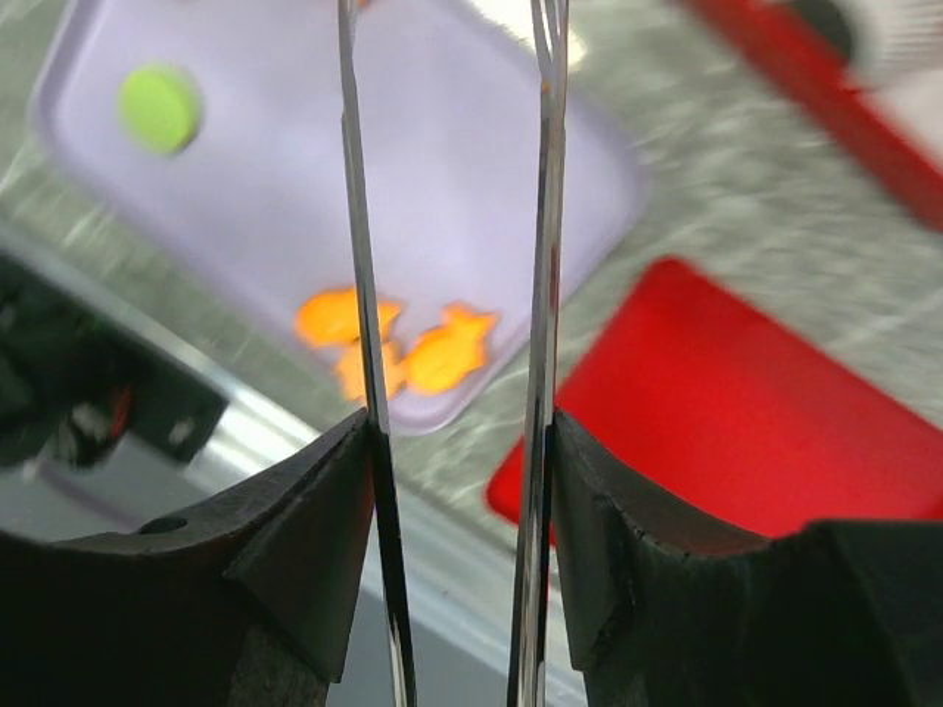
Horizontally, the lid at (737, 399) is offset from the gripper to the right.
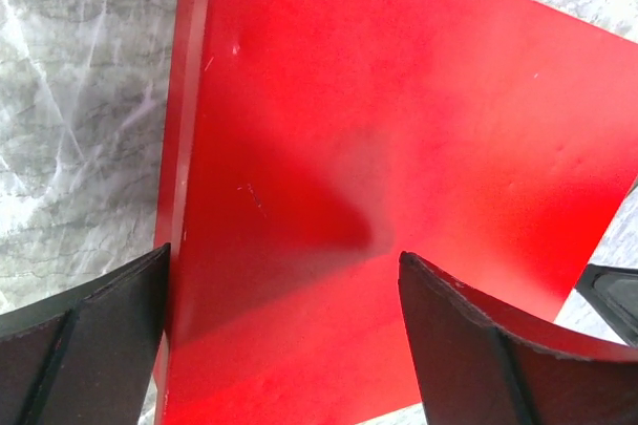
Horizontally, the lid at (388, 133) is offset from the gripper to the right.
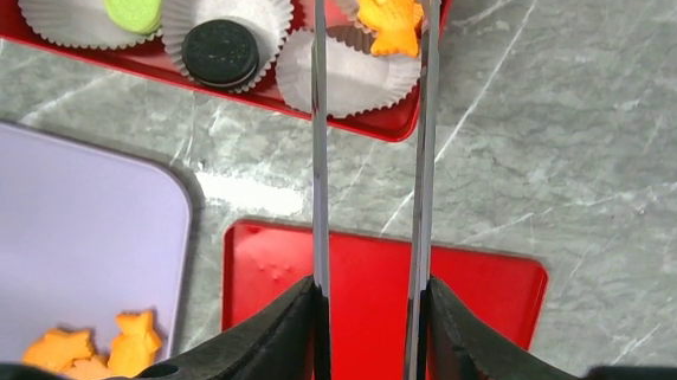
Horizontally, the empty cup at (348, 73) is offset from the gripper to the left.
